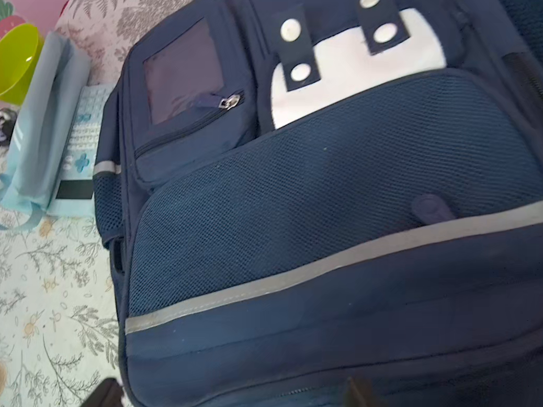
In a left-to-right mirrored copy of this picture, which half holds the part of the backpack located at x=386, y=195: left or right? left
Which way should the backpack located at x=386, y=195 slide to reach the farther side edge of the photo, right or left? left
